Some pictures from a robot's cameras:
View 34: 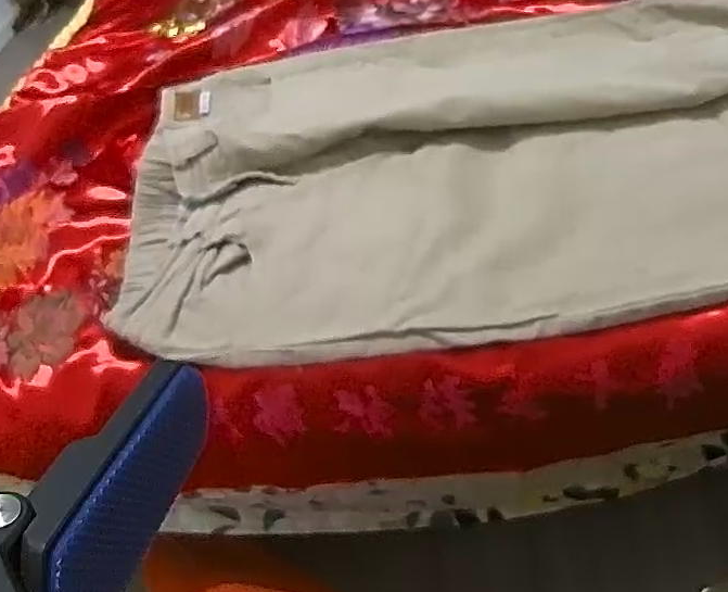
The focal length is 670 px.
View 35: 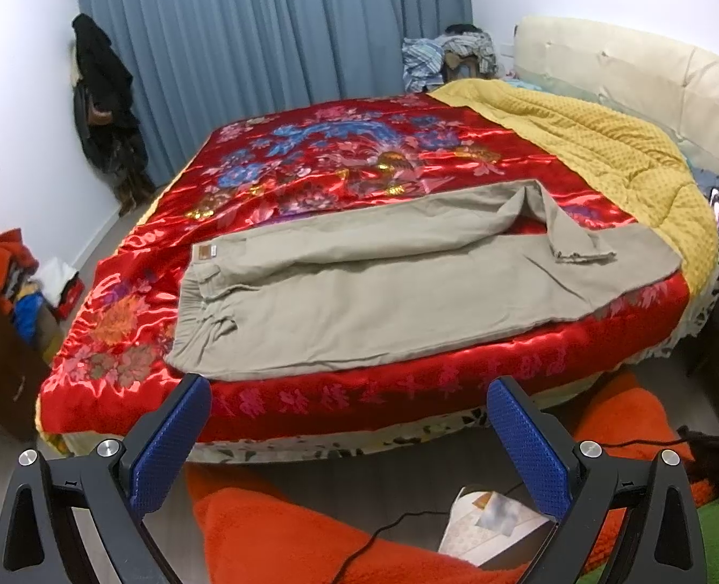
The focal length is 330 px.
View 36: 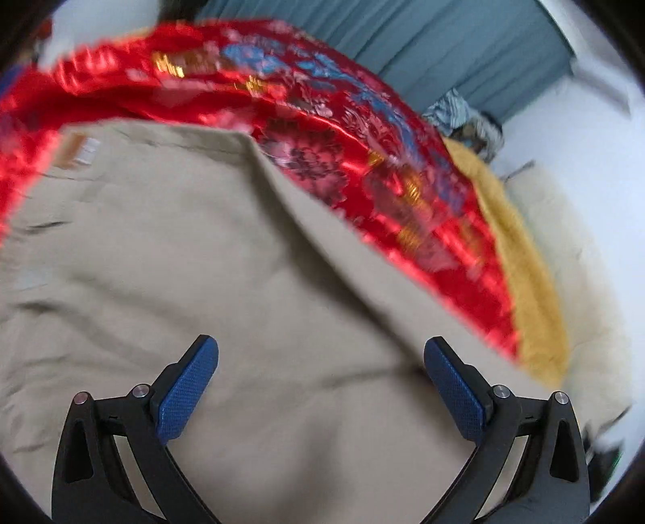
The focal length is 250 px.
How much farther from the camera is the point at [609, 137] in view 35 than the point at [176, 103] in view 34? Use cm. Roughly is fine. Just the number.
18
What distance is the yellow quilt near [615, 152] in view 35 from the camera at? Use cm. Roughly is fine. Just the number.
74
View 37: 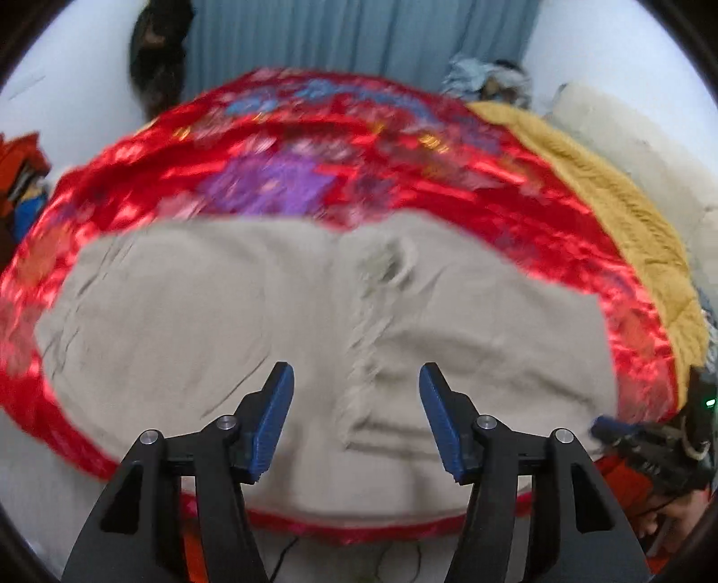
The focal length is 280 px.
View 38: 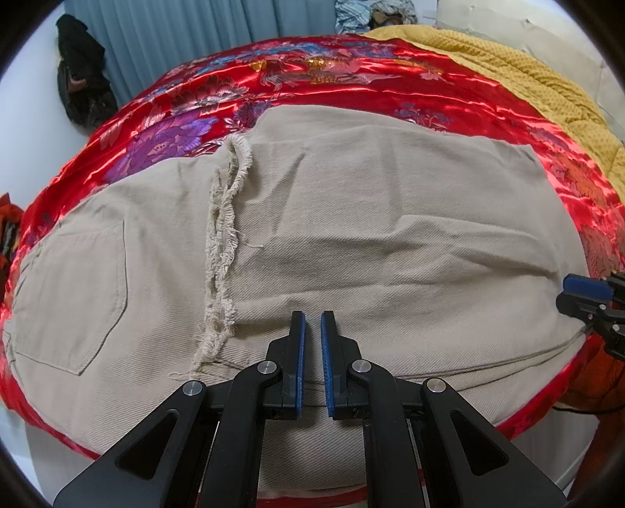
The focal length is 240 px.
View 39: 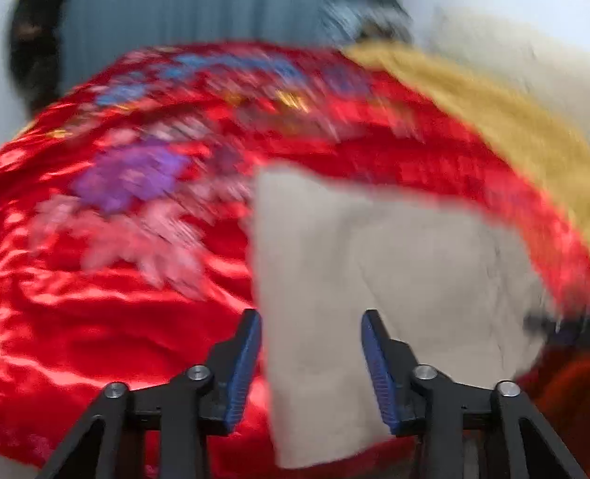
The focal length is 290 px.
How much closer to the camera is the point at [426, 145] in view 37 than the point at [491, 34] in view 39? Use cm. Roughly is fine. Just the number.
38
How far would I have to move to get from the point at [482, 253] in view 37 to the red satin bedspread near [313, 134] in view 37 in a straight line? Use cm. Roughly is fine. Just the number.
34
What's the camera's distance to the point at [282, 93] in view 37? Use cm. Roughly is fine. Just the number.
69
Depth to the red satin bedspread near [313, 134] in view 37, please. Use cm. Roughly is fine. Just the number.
41
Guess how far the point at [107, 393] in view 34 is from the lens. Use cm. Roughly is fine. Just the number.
43
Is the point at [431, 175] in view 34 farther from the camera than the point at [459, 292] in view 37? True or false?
True
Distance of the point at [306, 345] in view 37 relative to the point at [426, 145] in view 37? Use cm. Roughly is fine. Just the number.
51
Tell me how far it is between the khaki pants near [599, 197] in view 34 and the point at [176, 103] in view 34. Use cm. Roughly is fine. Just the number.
39
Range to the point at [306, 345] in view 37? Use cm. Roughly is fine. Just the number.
18
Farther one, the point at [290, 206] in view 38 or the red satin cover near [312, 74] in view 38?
red satin cover near [312, 74] in view 38
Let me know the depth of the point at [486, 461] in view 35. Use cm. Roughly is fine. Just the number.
68
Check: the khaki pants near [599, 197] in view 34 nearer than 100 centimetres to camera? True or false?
True
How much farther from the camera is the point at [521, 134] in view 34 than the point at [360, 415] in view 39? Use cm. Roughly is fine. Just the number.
34
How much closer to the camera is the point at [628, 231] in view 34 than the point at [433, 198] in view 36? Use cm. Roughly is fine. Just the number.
13
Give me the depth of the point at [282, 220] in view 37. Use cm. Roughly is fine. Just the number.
24
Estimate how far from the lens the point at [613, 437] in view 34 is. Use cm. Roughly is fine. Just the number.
40
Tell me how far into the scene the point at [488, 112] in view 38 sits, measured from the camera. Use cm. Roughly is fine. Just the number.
26
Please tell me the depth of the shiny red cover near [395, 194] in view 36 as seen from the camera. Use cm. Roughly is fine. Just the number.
40
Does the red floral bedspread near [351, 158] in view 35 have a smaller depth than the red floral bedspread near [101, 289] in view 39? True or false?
False
